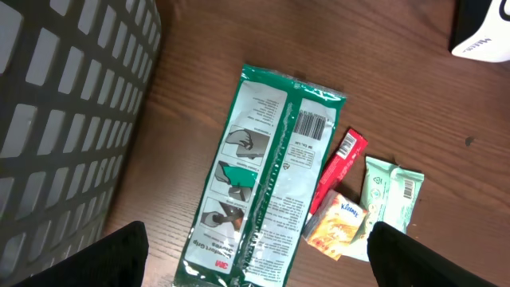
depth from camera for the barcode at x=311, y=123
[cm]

about 33 cm

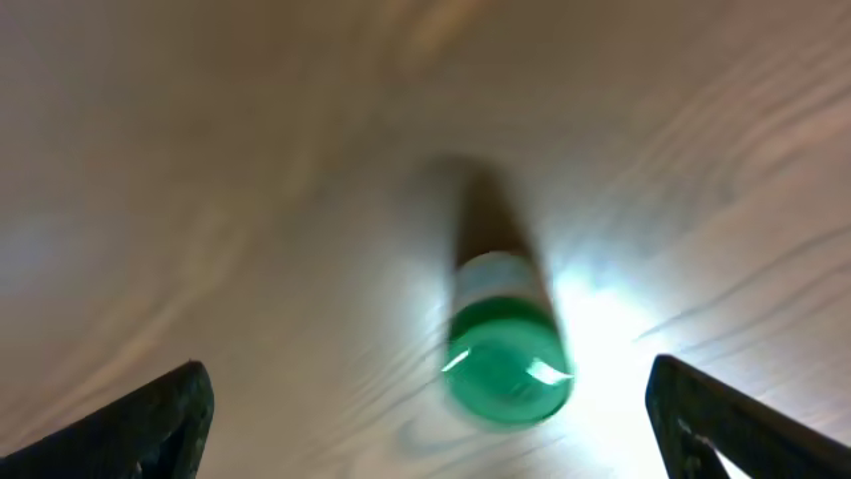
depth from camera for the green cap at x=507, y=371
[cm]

about 19 cm

